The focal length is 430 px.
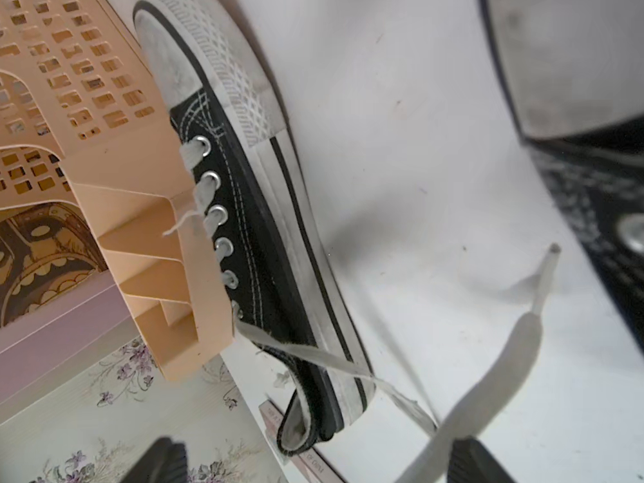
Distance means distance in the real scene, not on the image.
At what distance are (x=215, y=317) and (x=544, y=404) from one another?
367 millimetres

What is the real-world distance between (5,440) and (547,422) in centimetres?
78.5

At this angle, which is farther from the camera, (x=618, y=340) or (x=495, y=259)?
(x=495, y=259)

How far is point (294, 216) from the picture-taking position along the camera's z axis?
0.222 metres

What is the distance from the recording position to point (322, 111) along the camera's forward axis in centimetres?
18.2

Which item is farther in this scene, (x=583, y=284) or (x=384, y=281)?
(x=384, y=281)

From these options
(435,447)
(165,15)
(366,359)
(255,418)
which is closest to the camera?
(435,447)

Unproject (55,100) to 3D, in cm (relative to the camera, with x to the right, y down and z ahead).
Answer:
(-19.5, -9.6, 30.4)

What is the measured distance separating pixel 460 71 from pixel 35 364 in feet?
1.592

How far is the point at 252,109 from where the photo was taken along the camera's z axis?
7.57 inches

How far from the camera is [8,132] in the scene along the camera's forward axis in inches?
15.00

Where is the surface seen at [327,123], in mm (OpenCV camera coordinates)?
(2, -47, 183)

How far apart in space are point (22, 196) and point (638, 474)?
0.521m

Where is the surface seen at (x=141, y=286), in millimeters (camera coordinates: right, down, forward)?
(-176, 39, 417)

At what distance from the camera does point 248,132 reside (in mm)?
195

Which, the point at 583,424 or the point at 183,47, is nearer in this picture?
the point at 583,424

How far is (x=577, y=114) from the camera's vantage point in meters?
0.064

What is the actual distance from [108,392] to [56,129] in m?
0.552

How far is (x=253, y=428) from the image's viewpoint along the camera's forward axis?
769 millimetres

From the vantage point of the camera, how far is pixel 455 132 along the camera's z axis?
0.132m

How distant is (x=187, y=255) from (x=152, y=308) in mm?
175

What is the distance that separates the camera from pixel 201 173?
0.689 feet

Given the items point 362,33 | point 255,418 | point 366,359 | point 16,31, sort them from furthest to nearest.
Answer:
point 255,418, point 16,31, point 366,359, point 362,33
